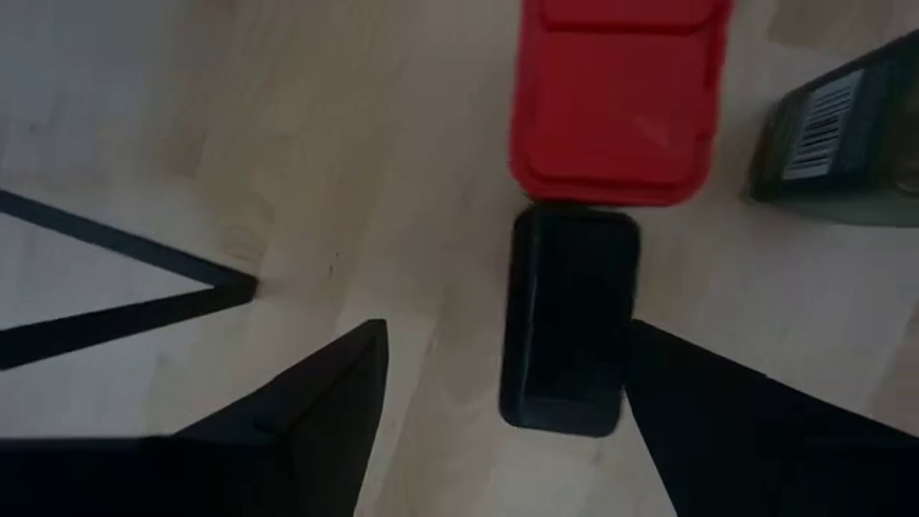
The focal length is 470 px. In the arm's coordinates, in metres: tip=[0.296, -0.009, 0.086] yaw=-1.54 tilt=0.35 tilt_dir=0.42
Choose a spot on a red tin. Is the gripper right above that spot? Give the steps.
Red tin: pixel (618, 94)
Going straight down, the gripper lands at: (507, 337)
Error right in the picture ≈ 0.026 m
Error up in the picture ≈ 0.057 m
Picture right, in the arm's axes = (cos(yaw), sin(yaw)) = (cos(-1.54), sin(-1.54)) = (0.031, -1.000)
Picture up, in the arm's axes = (-sin(yaw), cos(yaw)) = (1.000, 0.031)
Move = error right · picture right + error up · picture up = 0.026 · (0.031, -1.000) + 0.057 · (1.000, 0.031) = (0.058, -0.024) m
Goal = tip + move = (0.296, -0.009) + (0.058, -0.024) = (0.354, -0.033) m
Length of the move = √(0.058² + (-0.024)²) = 0.063 m
Lined up (within 0.02 m)? 0.063 ≥ 0.02, so no
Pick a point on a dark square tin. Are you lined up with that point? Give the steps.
Dark square tin: pixel (566, 323)
Going straight down, the gripper lands at: (507, 337)
Error right in the picture ≈ 0.014 m
Error up in the picture ≈ 0.004 m
Picture right, in the arm's axes = (cos(yaw), sin(yaw)) = (cos(-1.54), sin(-1.54)) = (0.031, -1.000)
Picture up, in the arm's axes = (-sin(yaw), cos(yaw)) = (1.000, 0.031)
Move = error right · picture right + error up · picture up = 0.014 · (0.031, -1.000) + 0.004 · (1.000, 0.031) = (0.004, -0.014) m
Goal = tip + move = (0.296, -0.009) + (0.004, -0.014) = (0.300, -0.023) m
Length of the move = √(0.004² + (-0.014)²) = 0.015 m
Lined up (within 0.02 m)? 0.015 < 0.02, so yes
